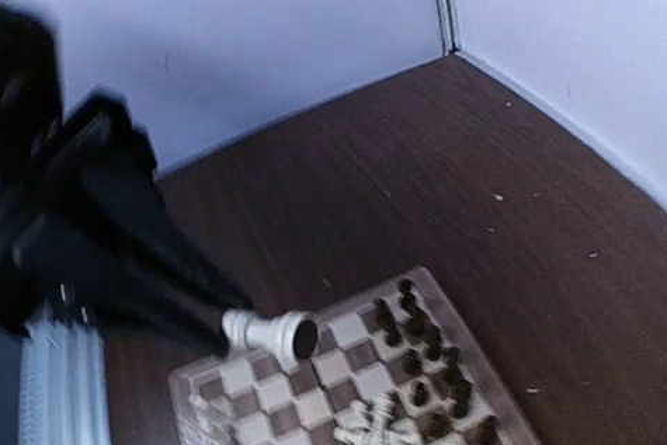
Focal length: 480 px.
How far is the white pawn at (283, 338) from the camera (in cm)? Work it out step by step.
Physical size ≈ 2.9 cm
Endpoints: (227, 337), (316, 340)
Size in the image = √((316 - 227)² + (340 - 337)²) = 89 px
Depth = focal length × physical size / size in the image = 480 × 2.9 / 89 = 15.6 cm
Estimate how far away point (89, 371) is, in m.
0.550
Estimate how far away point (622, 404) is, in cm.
33.3
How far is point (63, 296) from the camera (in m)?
0.173
